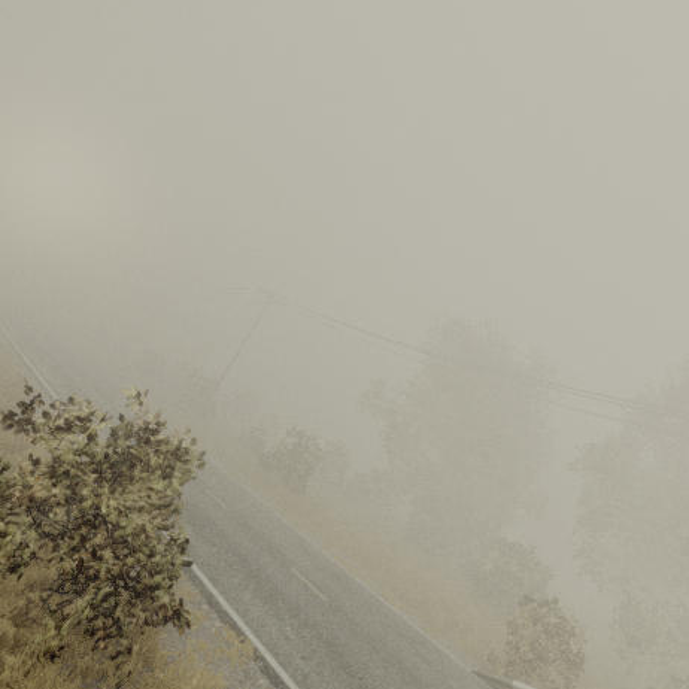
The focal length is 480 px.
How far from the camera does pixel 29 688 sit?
632 centimetres

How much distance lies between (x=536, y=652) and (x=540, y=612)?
3.60ft

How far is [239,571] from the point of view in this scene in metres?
13.0

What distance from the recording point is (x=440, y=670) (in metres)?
12.6

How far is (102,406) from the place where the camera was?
25.7 metres

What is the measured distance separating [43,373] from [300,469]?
1464 cm

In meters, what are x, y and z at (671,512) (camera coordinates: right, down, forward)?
(16.93, 8.71, 23.19)

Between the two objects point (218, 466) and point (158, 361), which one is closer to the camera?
point (218, 466)

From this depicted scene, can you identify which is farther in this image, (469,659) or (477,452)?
(477,452)

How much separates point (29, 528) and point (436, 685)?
9708 mm

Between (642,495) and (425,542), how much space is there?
553 inches

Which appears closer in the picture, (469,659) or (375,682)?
(375,682)

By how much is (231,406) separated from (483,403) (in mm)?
31433

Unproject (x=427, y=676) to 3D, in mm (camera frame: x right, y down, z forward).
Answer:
(2094, 8153, 11794)

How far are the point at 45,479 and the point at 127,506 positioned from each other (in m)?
1.11

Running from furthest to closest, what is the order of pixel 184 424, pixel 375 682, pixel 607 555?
pixel 184 424
pixel 607 555
pixel 375 682

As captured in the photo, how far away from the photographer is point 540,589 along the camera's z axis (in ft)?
73.6

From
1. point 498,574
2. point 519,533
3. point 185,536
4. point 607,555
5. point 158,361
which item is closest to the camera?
point 185,536

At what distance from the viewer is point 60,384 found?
2668 cm

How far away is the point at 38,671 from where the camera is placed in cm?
659

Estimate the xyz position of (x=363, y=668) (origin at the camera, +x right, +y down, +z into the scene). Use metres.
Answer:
(0.47, 7.13, 10.70)
